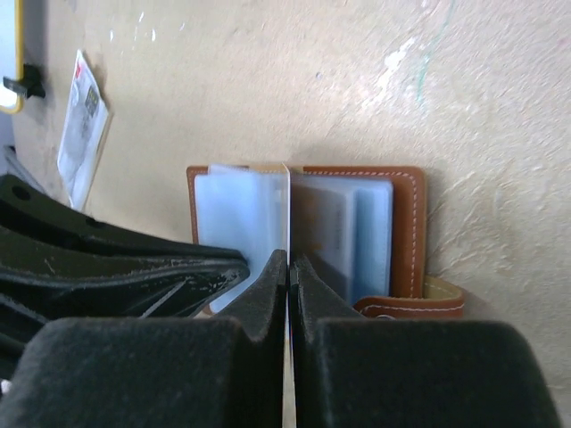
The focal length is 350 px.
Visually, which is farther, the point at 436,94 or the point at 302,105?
the point at 302,105

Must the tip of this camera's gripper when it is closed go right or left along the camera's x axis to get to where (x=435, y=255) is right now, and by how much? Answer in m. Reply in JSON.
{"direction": "right", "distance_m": 0.057}

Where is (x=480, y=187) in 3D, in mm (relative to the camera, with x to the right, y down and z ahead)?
(65, -11, 120)

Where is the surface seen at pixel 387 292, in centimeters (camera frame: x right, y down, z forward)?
(3.9, 3.0, 14.1)

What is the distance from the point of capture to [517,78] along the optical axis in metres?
0.107

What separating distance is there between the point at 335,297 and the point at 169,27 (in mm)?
220

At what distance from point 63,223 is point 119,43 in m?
0.191

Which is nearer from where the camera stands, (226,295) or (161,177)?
(226,295)

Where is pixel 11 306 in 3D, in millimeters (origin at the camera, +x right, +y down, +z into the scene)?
(-107, 33, 132)

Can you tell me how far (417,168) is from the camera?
131mm

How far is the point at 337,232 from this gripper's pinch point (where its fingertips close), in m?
0.023

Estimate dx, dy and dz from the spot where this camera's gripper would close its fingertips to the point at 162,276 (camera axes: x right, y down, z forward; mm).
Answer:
(-61, 12, 20)

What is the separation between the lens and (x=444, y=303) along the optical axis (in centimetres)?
12.3

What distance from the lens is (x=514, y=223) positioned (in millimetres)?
115

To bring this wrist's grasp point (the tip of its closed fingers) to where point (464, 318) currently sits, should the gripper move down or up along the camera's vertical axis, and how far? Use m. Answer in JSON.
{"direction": "down", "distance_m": 0.022}

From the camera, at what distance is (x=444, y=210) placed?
0.424 ft

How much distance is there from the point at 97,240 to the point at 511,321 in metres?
0.174

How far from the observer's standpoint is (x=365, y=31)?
5.45 inches

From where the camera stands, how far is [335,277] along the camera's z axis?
15.4 centimetres

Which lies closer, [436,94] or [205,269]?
[436,94]

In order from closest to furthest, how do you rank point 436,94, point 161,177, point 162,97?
point 436,94 < point 162,97 < point 161,177

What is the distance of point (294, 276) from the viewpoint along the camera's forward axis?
10.9cm

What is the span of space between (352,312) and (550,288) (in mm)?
76

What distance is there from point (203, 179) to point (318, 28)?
0.339ft

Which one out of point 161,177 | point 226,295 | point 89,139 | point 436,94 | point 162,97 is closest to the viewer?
point 436,94

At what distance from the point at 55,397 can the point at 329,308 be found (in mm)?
62

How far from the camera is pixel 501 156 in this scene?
11.4 centimetres
